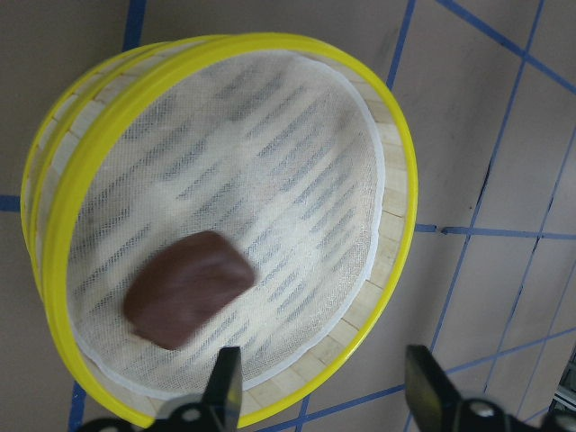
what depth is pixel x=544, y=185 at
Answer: About 26.7 inches.
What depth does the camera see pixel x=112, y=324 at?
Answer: 8.5 inches or so.
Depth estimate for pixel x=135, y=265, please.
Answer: About 8.5 inches from the camera.
